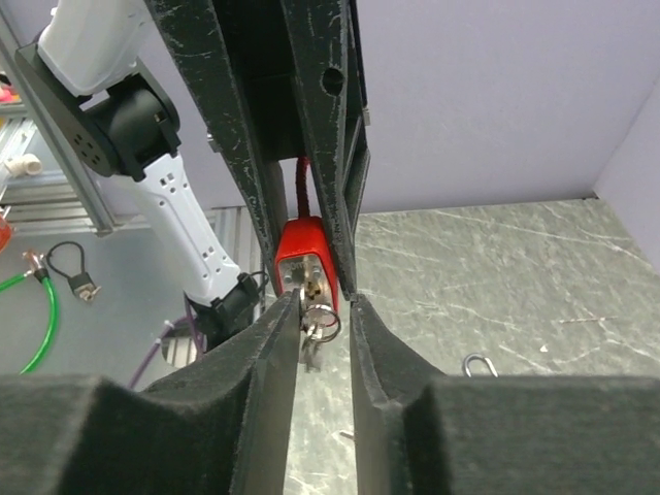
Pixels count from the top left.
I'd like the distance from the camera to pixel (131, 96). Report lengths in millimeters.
435 mm
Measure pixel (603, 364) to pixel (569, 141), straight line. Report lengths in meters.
0.425 m
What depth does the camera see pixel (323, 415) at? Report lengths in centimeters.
62.9 cm
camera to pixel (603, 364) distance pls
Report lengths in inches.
26.6 in
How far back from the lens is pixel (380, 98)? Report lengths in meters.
0.741 m
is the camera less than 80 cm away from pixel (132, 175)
yes
